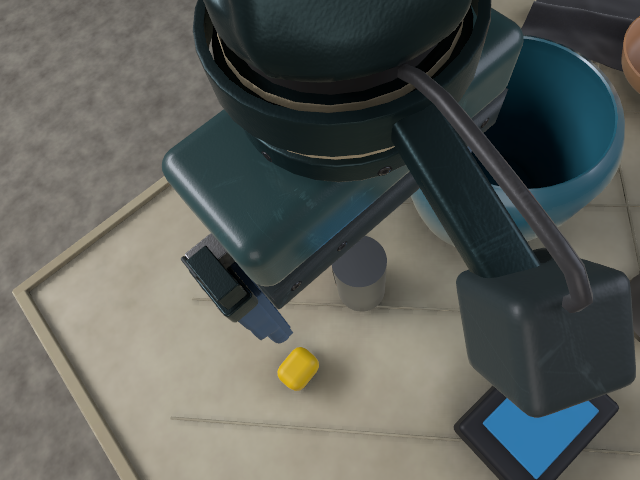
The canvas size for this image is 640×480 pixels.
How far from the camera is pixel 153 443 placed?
51.5cm

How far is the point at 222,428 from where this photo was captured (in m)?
0.51

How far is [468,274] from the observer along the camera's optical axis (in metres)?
0.10

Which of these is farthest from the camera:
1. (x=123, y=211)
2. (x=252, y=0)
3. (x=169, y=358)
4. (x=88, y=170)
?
(x=88, y=170)

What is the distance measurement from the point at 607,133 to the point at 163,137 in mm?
1420

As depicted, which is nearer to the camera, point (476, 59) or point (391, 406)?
point (476, 59)

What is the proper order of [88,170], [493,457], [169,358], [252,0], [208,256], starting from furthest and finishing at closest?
[88,170] → [169,358] → [493,457] → [208,256] → [252,0]

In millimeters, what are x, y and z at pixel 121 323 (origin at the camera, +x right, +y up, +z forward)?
(-247, -104, 574)

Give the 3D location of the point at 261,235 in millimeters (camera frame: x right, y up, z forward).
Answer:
(-15, 1, 120)

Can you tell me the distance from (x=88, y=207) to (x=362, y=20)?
1619 millimetres

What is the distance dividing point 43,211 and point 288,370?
136.8cm

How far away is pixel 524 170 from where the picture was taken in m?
0.59

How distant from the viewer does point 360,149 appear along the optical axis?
0.338 feet

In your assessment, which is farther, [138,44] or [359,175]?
[138,44]

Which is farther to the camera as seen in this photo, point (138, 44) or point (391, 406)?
point (138, 44)

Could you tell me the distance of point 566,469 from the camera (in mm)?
463

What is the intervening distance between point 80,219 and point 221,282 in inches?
60.32

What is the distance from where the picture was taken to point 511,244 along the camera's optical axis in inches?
3.63

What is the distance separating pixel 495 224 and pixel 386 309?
0.46 meters

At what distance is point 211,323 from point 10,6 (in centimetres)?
210.8

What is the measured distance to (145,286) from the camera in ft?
1.94

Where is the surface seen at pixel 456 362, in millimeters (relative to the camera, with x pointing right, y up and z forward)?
(152, -136, 514)

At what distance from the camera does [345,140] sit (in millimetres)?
100
